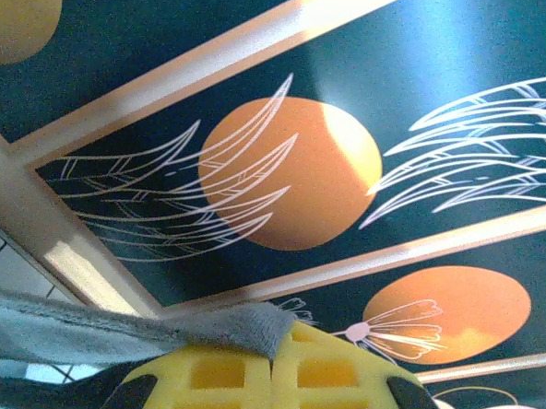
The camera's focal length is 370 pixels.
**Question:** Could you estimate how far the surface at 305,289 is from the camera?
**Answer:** 59.0 centimeters.

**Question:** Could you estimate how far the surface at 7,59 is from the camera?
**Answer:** 38.9 centimeters.

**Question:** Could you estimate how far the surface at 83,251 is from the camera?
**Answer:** 55.8 centimeters.

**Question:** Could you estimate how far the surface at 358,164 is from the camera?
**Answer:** 44.8 centimeters.

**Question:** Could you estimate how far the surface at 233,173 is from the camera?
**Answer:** 46.5 centimeters.

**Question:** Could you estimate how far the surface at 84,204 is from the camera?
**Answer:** 50.5 centimeters.

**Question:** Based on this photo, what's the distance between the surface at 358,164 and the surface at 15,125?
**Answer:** 42.5 centimeters.

